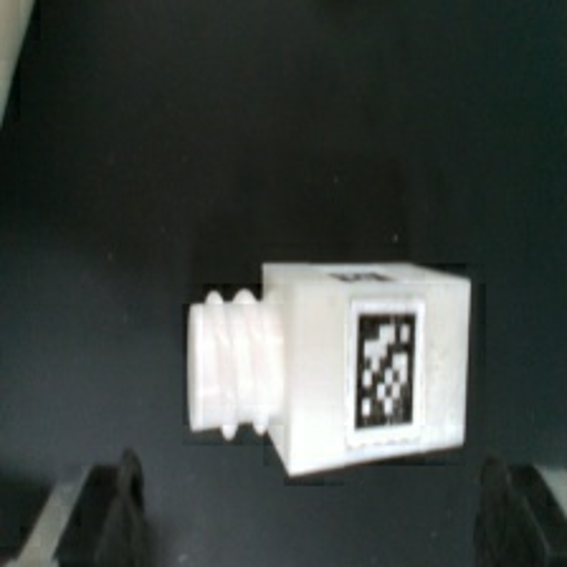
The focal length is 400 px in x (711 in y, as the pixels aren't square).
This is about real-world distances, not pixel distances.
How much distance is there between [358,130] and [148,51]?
0.07 m

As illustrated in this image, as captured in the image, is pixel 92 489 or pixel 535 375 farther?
pixel 535 375

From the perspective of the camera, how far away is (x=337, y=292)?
11.4 centimetres

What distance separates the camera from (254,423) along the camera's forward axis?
0.12 meters

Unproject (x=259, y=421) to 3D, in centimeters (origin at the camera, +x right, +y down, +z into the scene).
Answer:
(-0.8, 2.3, 11.5)

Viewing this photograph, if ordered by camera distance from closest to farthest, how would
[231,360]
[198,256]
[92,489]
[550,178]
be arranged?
[92,489], [231,360], [198,256], [550,178]

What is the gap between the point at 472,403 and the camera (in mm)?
171

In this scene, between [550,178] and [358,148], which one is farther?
[550,178]

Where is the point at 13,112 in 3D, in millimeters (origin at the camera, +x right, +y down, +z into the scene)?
(-75, -26, 109)

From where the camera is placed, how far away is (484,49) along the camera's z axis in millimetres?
163

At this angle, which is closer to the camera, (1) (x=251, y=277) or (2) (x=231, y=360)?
(2) (x=231, y=360)

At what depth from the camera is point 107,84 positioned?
116 mm

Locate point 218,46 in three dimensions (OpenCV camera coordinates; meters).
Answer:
(-0.022, -0.041, 0.127)

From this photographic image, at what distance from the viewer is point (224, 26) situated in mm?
127

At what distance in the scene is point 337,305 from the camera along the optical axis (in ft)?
0.37

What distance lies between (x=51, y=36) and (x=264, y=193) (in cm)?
6.6

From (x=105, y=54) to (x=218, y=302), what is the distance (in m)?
0.05

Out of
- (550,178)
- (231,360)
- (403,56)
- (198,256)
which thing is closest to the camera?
(231,360)

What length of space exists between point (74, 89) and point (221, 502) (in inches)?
3.35

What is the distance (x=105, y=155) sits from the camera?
117mm

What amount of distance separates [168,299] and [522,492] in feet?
0.32

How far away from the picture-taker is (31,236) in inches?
4.42

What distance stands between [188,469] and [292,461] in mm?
40
